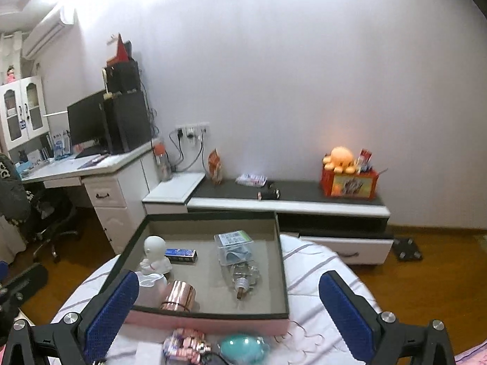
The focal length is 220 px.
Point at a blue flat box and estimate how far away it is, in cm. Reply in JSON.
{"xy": [181, 253], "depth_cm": 39.8}
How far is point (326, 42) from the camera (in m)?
0.873
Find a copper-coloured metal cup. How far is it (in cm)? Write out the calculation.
Position in the image: (179, 295)
Edge pixels: (168, 294), (194, 301)
Span in the image = √((194 − 168)² + (301 − 294)²) = 27 px
Physical span ≈ 3.8 cm
Depth = focal length × physical span / span in the image = 220 × 3.8 / 27 = 31.0 cm
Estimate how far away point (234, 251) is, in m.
0.356
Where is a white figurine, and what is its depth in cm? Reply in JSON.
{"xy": [155, 257], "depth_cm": 34.8}
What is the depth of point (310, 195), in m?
1.196
